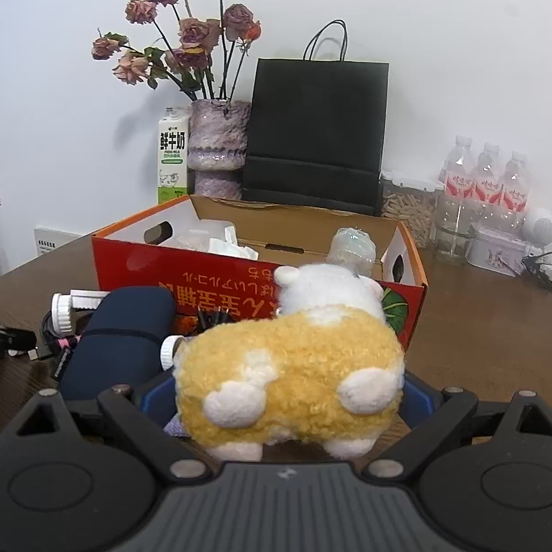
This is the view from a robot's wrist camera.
**Question:** In terms of distance from the camera, is the yellow plush sheep closer or farther than the red cardboard box at (242,276)?
**Answer:** Closer.

**Question:** For the red cardboard box at (242,276) to reach the yellow plush sheep, which vertical direction in the image does it need to move?
**Answer:** Down.

**Question:** Is the yellow plush sheep narrow enough to go between the gripper's fingers at their full opening of 44 mm?
**Answer:** No.

